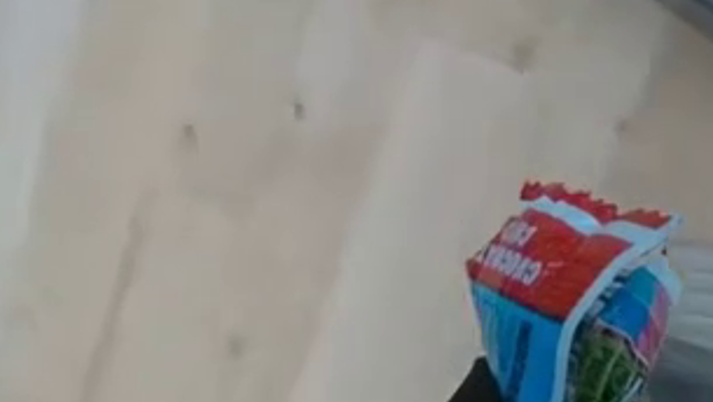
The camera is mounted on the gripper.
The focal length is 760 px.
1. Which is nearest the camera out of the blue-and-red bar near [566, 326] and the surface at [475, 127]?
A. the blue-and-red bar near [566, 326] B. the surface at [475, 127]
A
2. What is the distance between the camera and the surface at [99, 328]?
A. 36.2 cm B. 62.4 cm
A
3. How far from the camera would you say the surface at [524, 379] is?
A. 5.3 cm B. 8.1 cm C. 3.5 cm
B
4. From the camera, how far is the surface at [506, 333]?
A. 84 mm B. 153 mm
A
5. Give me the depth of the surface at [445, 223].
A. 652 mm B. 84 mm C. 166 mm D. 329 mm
D
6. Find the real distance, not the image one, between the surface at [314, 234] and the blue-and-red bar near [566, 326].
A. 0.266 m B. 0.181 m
A
